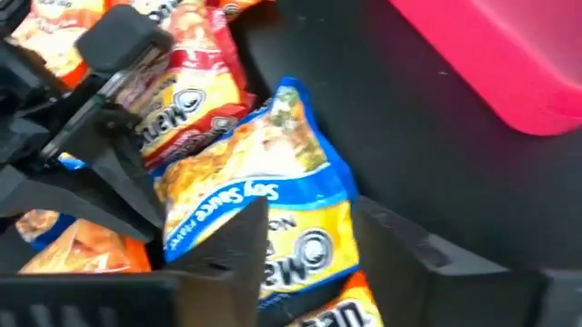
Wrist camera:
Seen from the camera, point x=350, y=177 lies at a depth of 0.155 m.
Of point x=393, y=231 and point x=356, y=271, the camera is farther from point x=356, y=271.
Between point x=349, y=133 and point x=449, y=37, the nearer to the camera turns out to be point x=449, y=37.
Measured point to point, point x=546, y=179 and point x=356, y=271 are 0.102 m apart.
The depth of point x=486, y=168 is 0.153 m.
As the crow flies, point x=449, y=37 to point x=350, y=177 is 0.089 m.
